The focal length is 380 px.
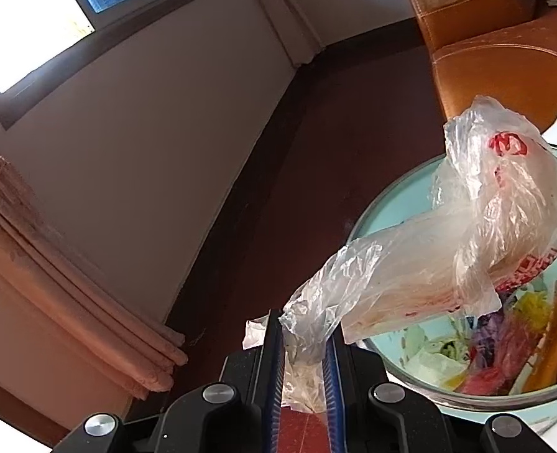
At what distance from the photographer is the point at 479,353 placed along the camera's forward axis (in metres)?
0.30

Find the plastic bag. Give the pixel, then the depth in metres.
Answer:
(500, 216), 0.113 metres

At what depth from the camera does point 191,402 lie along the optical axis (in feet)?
0.24

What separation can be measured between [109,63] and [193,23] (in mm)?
609

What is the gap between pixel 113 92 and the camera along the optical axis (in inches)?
44.74

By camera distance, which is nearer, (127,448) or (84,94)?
(127,448)

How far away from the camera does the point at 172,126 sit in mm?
1370

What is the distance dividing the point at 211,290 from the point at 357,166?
0.76 m

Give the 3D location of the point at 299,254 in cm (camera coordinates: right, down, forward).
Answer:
(7.2, 9.5, 129.1)

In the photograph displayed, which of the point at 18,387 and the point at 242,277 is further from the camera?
the point at 242,277

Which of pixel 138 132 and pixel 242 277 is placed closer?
pixel 138 132

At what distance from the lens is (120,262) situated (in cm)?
106.8

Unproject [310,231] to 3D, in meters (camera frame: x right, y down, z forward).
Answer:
(0.113, 0.019, 1.358)

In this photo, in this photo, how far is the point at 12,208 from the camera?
0.68 meters

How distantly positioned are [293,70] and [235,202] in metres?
1.27

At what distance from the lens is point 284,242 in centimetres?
138.7

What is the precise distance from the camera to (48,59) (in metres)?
0.98

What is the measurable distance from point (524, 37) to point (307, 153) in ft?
3.74
